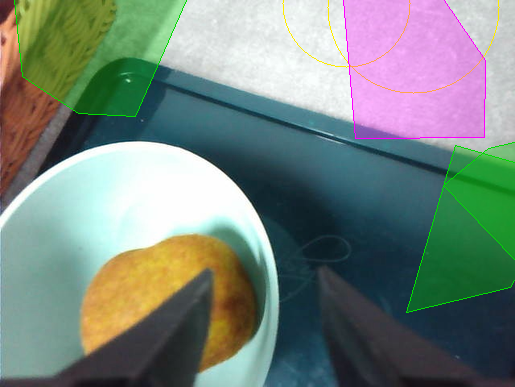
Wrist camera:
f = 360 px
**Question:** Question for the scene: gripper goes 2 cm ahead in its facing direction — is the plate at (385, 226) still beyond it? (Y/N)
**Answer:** Y

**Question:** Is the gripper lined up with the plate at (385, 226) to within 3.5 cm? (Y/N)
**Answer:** N

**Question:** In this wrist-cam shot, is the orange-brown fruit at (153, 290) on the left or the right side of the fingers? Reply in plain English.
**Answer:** Hmm, left.

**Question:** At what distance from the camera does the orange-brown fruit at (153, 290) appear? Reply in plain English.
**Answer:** I'd estimate 13.2 cm.

